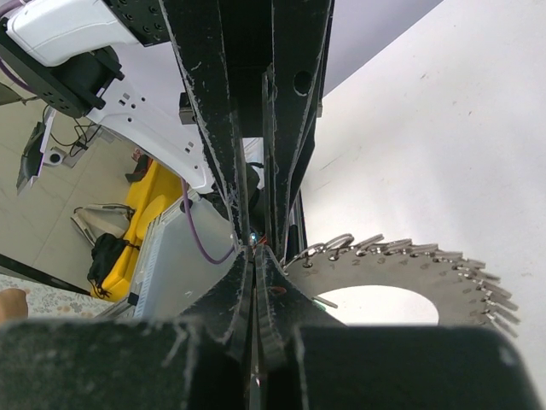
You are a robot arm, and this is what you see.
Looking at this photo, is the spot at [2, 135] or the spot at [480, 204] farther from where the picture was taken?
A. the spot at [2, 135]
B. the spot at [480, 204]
A. the spot at [2, 135]
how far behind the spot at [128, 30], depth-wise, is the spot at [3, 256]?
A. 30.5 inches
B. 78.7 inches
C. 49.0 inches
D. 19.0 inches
B. 78.7 inches
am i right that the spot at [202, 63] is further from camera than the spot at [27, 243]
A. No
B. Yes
A. No
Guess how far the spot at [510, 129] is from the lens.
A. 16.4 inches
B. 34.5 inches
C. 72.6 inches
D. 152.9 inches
A. 16.4 inches
